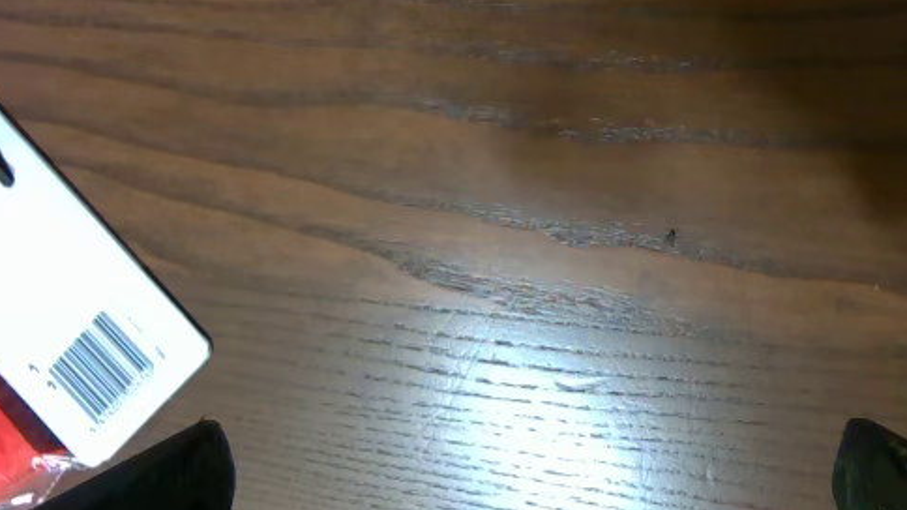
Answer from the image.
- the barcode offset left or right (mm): 135 to the left
